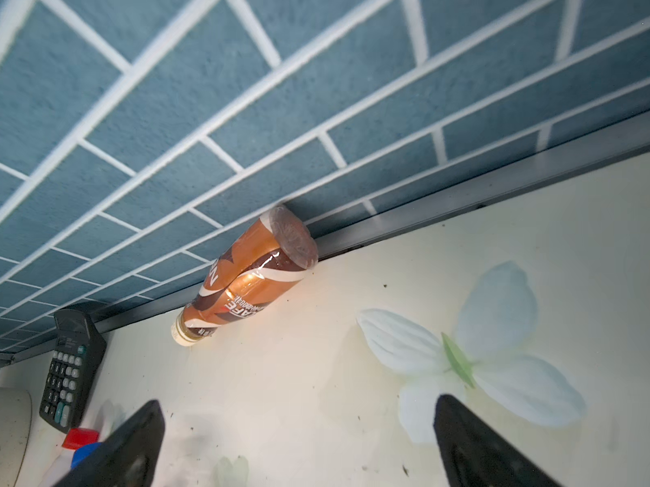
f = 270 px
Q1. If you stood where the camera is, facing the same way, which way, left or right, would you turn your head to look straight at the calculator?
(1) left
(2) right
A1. 1

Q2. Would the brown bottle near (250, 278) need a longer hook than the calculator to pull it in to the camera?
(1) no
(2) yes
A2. 1

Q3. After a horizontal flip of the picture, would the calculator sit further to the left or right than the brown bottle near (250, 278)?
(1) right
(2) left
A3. 1

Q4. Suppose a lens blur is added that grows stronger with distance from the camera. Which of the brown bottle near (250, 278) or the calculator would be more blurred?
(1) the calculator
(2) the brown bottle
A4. 1

